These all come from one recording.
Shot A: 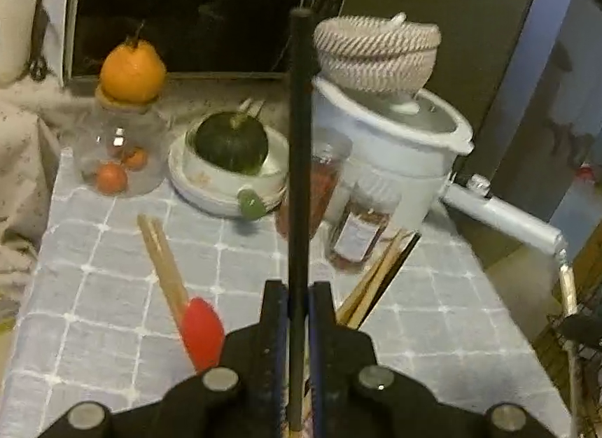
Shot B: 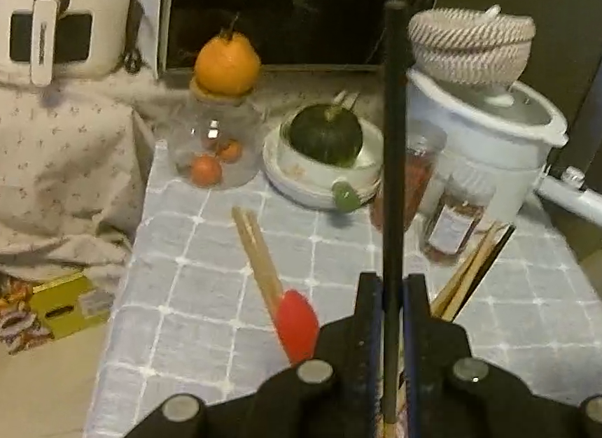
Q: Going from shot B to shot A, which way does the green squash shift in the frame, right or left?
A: left
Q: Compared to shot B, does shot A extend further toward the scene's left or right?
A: right
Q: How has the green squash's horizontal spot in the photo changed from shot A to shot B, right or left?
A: right
